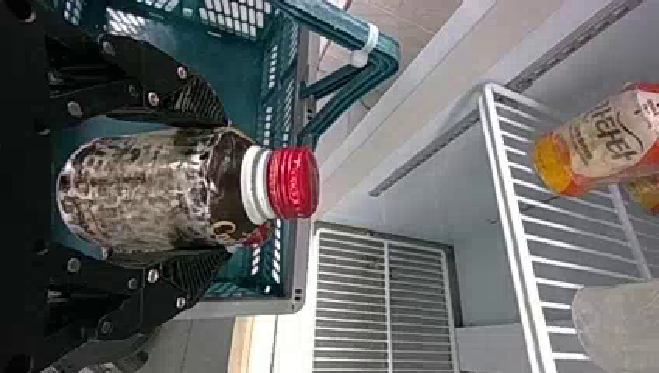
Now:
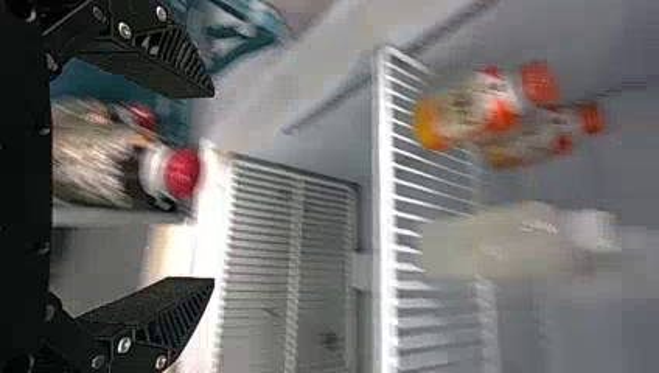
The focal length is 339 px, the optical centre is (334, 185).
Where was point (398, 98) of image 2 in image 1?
[511, 139]
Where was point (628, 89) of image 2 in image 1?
out of view
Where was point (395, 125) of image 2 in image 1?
[513, 169]
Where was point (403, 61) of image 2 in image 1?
[510, 98]
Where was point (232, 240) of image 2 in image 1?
[321, 315]
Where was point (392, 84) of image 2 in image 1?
[502, 124]
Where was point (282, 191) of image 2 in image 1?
[369, 259]
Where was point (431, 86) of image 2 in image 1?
[546, 122]
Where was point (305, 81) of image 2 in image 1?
[394, 137]
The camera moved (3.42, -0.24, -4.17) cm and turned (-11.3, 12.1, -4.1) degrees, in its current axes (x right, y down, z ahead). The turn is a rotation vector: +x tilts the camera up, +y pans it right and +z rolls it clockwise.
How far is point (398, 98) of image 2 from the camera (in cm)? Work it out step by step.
Match in image 1: (511, 139)
Lens distortion: small
Corrected for the turn = (511, 139) rotated by (11.3, -12.1, 4.1) degrees = (438, 85)
Disparity in x = 438 − 398 = 40 px
Pixels from centre = 438 − 334 = 104 px
Depth = (focal length × move right − pixels from centre × move ahead) / disparity = (339 × 3.42 − 104 × (-4.17)) / 40 = (1159.38 − (-433.68)) / 40 = 1593.06 / 40 = 39.8 cm
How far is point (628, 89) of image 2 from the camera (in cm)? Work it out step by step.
Match in image 1: out of view, so can't triangulate
Depth ≈ 46.3 cm
